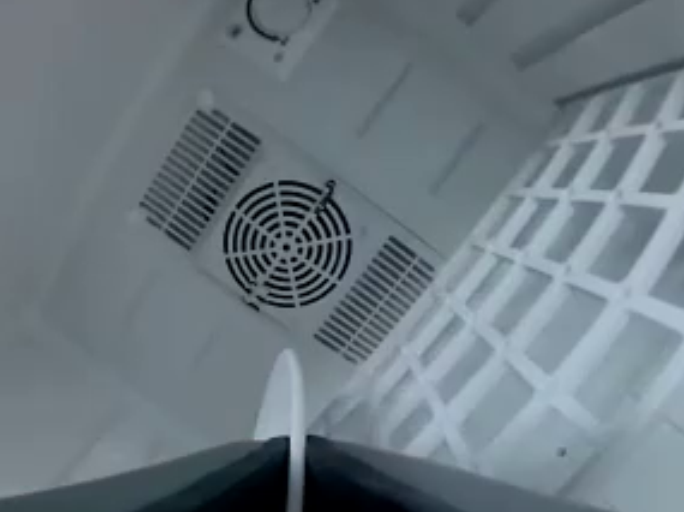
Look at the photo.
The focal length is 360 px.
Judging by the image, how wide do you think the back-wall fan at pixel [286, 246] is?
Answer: 0.083 m.
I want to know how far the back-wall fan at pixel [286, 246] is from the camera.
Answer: 0.227 m.
